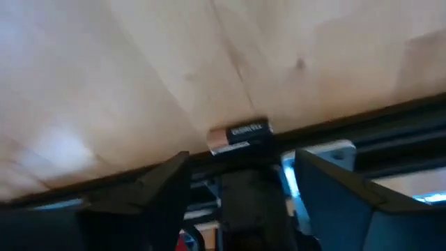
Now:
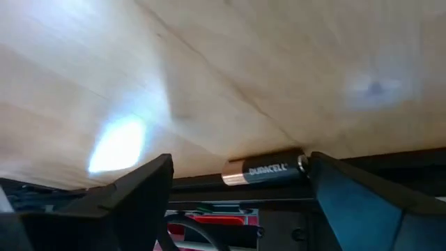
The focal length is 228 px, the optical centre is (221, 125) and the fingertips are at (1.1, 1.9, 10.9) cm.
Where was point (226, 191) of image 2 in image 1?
[202, 165]
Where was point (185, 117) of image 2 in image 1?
[192, 79]
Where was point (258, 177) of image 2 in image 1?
[238, 144]
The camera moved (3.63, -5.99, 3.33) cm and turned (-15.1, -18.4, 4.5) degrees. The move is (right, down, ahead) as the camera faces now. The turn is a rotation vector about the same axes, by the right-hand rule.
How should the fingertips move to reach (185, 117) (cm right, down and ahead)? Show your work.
In image 1: (192, 79)
Lens distortion: small
Without the rotation = (192, 79) rotated by (15.1, 18.4, -4.5) degrees = (261, 10)
Parallax in y = 10 - 117 = -107 px
Pixels from centre = 10 - 125 = -115 px
Depth = (focal length * move down - pixels from centre * move ahead) / parallax = (228 * (-5.99) - (-115) * 3.33) / (-107) = (-1365.72 - (-382.95)) / (-107) = -982.77 / (-107) = 9.2 cm
Right of the camera = (x - centre x) * depth / focal length = (185 - 221) * 9.2 / 228 = -1.5 cm
Down from the camera = (y - centre y) * depth / focal length = (117 - 125) * 9.2 / 228 = -0.3 cm
Offset = (right, down, depth) - fingertips = (-1.5, -0.3, 9.2) - (1.1, 1.9, 10.9) = (-2.6, -2.2, -1.7) cm
If I closed now, would that point be between the fingertips? no
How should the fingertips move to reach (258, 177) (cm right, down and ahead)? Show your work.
In image 1: (238, 144)
Lens distortion: small
Without the rotation = (238, 144) rotated by (15.1, 18.4, -4.5) degrees = (317, 77)
Parallax in y = 77 - 177 = -100 px
Pixels from centre = 77 - 125 = -48 px
Depth = (focal length * move down - pixels from centre * move ahead) / parallax = (228 * (-5.99) - (-48) * 3.33) / (-100) = (-1365.72 - (-159.84)) / (-100) = -1205.88 / (-100) = 12.1 cm
Right of the camera = (x - centre x) * depth / focal length = (258 - 221) * 12.1 / 228 = 2.0 cm
Down from the camera = (y - centre y) * depth / focal length = (177 - 125) * 12.1 / 228 = 2.8 cm
Offset = (right, down, depth) - fingertips = (2.0, 2.8, 12.1) - (1.1, 1.9, 10.9) = (0.9, 0.9, 1.2) cm
If I closed now, would that point be between the fingertips? maybe
